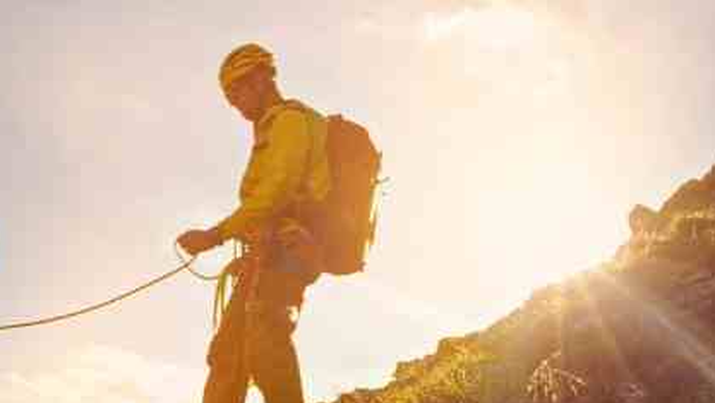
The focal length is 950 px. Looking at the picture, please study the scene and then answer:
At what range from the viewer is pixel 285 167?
6202mm

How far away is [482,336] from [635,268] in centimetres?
249

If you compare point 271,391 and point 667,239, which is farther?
point 667,239

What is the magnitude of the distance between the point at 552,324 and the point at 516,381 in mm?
1355

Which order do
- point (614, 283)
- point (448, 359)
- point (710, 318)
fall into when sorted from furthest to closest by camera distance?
1. point (448, 359)
2. point (614, 283)
3. point (710, 318)

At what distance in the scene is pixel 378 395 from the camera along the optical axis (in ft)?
34.6

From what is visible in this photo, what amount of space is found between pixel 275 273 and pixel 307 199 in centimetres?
54

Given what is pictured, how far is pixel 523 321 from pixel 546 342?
1.80 meters

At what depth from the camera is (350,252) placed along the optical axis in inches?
259

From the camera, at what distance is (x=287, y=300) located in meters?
6.38

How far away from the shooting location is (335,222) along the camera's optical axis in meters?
6.54

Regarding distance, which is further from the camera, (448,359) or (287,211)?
(448,359)

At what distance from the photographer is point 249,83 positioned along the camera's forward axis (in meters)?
6.69

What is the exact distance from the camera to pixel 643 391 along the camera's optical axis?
5.81 m

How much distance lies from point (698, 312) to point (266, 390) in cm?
357

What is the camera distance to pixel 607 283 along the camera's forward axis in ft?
30.4

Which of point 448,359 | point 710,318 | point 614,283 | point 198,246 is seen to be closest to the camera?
point 198,246

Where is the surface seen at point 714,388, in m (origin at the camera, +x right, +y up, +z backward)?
(2.10, -1.10, -5.76)

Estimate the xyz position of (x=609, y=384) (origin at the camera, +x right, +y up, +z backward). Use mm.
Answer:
(1540, -1121, -5960)

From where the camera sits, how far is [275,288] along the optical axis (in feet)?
20.8

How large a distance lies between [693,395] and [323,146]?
274cm

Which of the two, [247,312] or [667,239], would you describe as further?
[667,239]

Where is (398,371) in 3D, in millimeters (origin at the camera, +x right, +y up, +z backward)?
(563, -2360, -13446)
